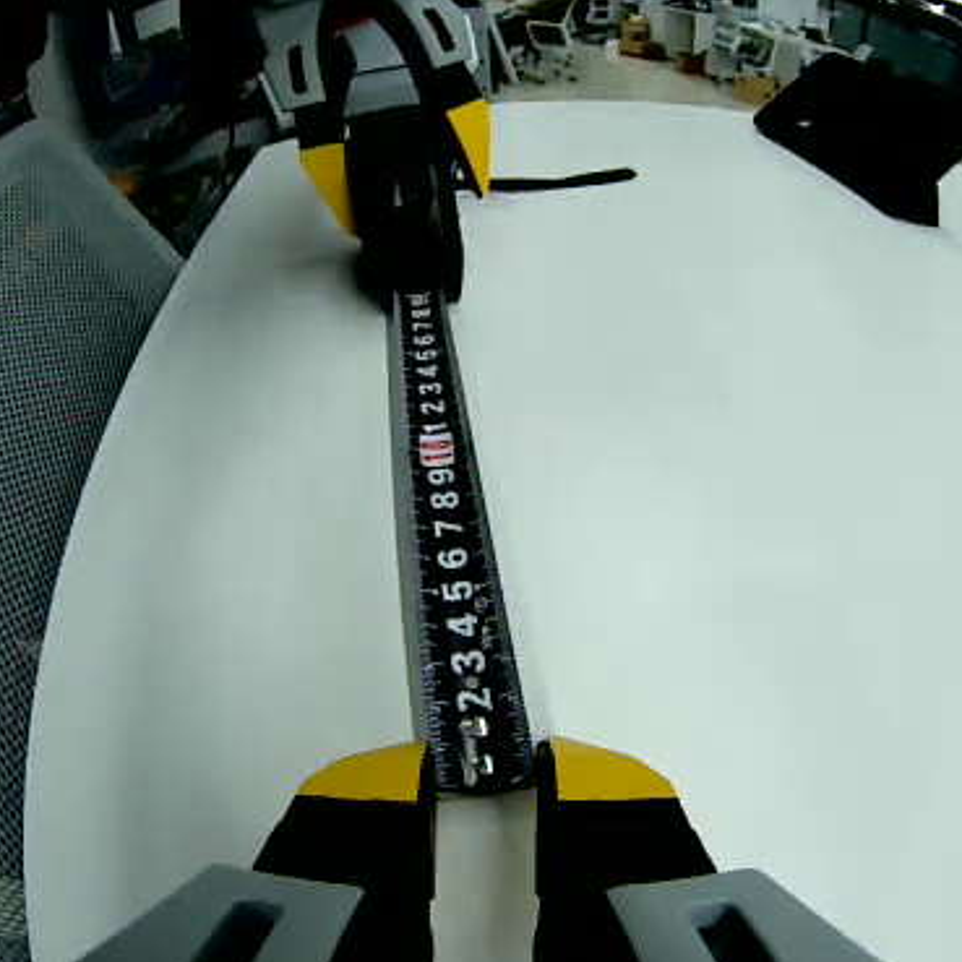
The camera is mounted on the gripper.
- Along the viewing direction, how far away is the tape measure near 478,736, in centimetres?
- about 11.5 cm
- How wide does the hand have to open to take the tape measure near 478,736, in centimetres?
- about 2.5 cm
